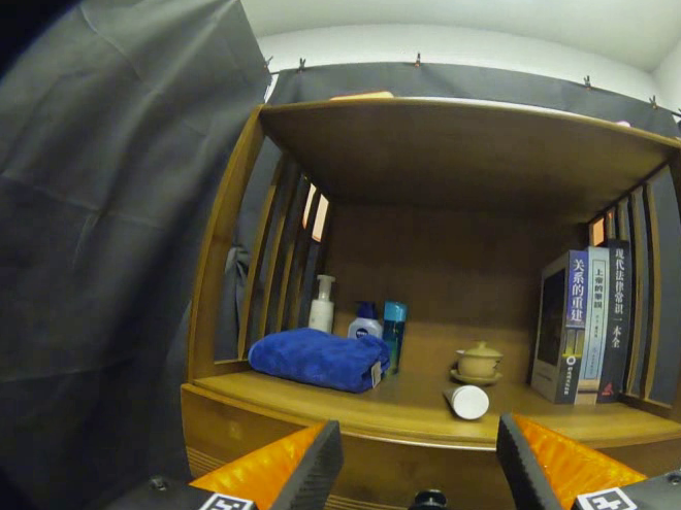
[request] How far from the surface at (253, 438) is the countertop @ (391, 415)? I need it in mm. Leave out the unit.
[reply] 140
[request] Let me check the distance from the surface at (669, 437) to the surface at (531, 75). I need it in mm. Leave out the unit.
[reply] 1599
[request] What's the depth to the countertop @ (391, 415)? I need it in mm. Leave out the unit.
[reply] 294
